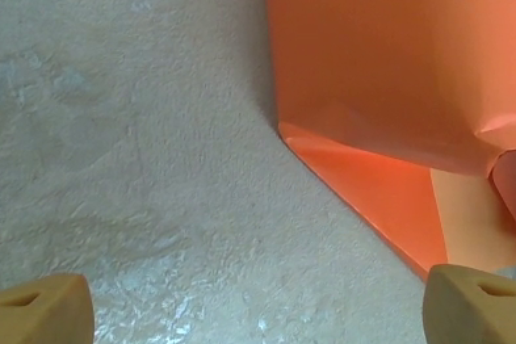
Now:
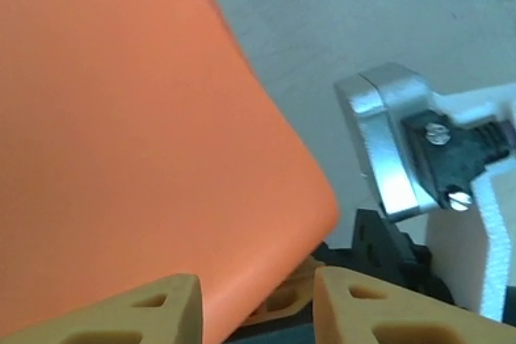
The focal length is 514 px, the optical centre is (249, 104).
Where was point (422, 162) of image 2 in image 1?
moved
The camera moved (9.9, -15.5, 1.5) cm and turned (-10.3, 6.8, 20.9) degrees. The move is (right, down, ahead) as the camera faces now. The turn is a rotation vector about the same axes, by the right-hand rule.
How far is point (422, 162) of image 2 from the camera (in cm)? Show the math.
Same point in image 1: it moved, so can't triangulate
Estimated depth ≈ 13.8 cm
